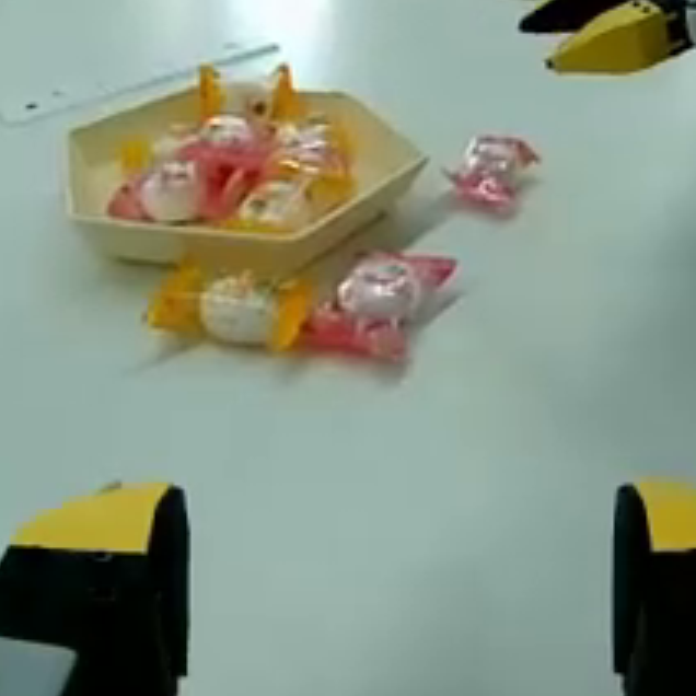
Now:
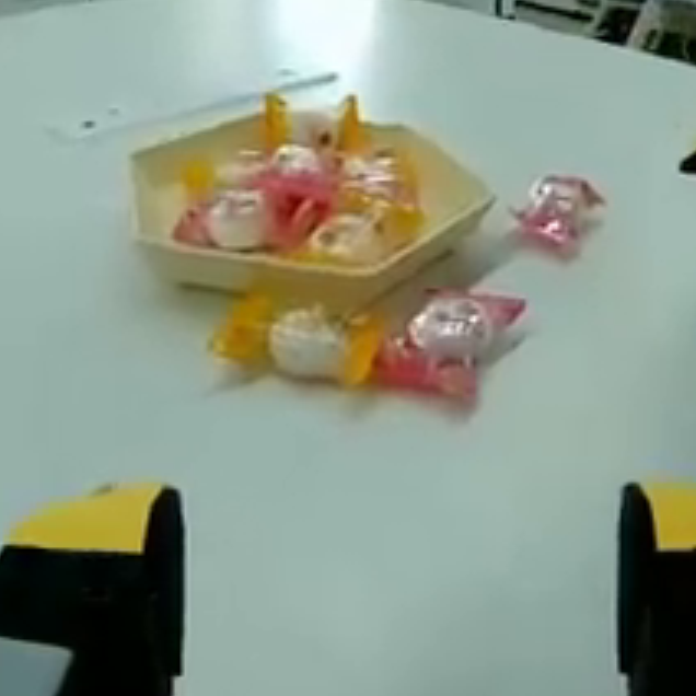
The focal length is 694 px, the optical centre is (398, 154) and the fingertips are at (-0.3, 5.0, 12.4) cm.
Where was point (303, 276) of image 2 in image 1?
[232, 243]
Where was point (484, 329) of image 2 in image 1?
[412, 290]
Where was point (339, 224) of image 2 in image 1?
[269, 192]
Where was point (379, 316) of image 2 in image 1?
[308, 281]
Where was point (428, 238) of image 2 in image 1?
[357, 200]
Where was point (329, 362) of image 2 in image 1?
[260, 328]
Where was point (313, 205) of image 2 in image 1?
[244, 174]
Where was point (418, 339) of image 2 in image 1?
[346, 302]
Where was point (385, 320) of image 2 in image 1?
[314, 284]
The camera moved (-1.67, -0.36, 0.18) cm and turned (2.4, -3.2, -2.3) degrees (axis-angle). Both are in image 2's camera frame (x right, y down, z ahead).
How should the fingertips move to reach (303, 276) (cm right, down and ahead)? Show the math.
Same point in image 1: (232, 243)
Lens distortion: too large to triangulate
Depth by eye ≈ 30.2 cm
Right of the camera = (x − centre x) × depth / focal length = (303 − 398) × 30.2 / 694 = -4.1 cm
Down from the camera = (y − centre y) × depth / focal length = (276 − 154) × 30.2 / 694 = 5.3 cm
From the fingertips = (right, down, depth) − fingertips = (-4.1, 5.3, 30.2) − (-0.3, 5.0, 12.4) = (-3.8, 0.3, 17.8) cm
Between the fingers? no
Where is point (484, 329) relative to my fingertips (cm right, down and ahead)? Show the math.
Same point in image 1: (412, 290)
Lens distortion: small
Corrected for the turn = (412, 290) rotated by (-2.4, 3.2, 2.3) degrees = (445, 322)
Shift in x = 445 − 484 = -39 px
Pixels from centre = 445 − 398 = 47 px
Depth = (focal length × move right − pixels from centre × move ahead) / shift = (694 × (-1.67) − 47 × 0.18) / (-39) = (-1158.98 − 8.46) / (-39) = -1167.44 / (-39) = 29.9 cm
Right of the camera ≈ 3.8 cm
Down from the camera ≈ 7.8 cm
From the fingertips = (right, down, depth) − fingertips = (3.8, 7.8, 29.9) − (-0.3, 5.0, 12.4) = (4.1, 2.8, 17.5) cm
Between the fingers? no
